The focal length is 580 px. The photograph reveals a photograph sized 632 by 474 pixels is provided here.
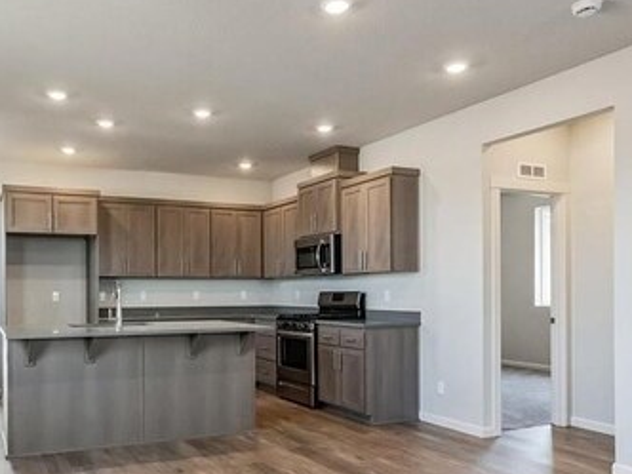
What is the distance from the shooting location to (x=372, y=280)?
647 cm

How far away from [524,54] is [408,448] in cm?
295

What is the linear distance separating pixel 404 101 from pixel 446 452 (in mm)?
2843

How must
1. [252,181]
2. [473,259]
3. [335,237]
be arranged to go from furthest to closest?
[252,181], [335,237], [473,259]

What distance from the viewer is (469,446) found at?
481cm

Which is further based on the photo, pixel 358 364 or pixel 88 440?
pixel 358 364

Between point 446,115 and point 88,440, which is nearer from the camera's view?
point 88,440

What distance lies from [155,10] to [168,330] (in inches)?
91.3

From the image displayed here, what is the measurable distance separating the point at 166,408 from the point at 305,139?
3.13 metres

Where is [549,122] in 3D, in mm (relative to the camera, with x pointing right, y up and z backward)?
(1664, 819, -4813)

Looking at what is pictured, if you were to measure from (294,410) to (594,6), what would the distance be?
13.8 feet

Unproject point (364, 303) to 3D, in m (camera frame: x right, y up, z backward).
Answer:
(0.48, -0.74, -6.48)

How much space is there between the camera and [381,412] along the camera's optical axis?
550cm

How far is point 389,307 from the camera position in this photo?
6198 millimetres

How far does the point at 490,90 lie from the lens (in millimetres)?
5026

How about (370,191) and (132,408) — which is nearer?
(132,408)

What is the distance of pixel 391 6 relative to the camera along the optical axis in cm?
346

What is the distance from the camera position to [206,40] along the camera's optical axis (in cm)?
370

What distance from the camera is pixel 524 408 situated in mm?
6577

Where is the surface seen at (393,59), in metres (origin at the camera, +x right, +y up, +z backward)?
(0.48, 1.19, -4.26)

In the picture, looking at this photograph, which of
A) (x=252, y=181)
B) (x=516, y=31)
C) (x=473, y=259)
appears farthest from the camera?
(x=252, y=181)

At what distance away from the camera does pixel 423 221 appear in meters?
5.87

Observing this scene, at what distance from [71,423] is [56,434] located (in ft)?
0.45
